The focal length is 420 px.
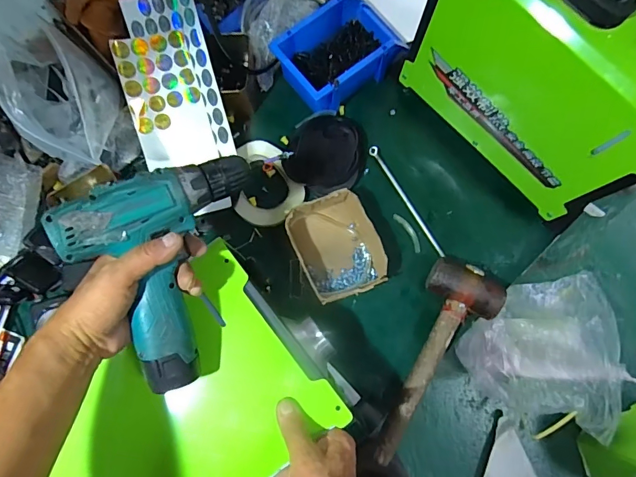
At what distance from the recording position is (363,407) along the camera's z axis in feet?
1.83

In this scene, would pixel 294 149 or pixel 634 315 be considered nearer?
pixel 294 149

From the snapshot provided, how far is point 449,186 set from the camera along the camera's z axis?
2.037 feet

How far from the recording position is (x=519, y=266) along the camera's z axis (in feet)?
1.98

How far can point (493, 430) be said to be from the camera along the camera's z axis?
121.3 centimetres

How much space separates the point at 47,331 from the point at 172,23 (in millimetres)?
432

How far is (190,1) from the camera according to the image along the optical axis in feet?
1.83

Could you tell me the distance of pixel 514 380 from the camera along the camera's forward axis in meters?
0.96

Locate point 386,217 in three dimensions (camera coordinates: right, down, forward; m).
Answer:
(0.102, -0.031, 0.617)

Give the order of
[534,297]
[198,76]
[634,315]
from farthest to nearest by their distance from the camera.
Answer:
[634,315] > [534,297] > [198,76]

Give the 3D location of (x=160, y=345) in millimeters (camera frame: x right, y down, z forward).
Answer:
(-144, 98, 382)

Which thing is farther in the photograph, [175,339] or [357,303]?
[357,303]

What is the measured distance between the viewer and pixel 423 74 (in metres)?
0.60

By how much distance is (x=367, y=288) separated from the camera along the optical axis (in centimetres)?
54.6

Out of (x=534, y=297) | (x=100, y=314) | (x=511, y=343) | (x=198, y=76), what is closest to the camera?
(x=100, y=314)

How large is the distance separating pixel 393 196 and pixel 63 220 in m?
0.42

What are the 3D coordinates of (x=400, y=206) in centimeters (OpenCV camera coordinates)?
(12.1, -4.7, 61.2)

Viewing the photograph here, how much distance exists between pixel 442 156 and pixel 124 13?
1.587 feet

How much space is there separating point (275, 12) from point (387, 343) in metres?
0.51

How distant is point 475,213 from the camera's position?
0.61 metres

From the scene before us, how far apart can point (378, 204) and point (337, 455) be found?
35.2 centimetres

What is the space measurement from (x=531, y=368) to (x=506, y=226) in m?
0.53

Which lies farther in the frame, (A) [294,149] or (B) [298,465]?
(A) [294,149]
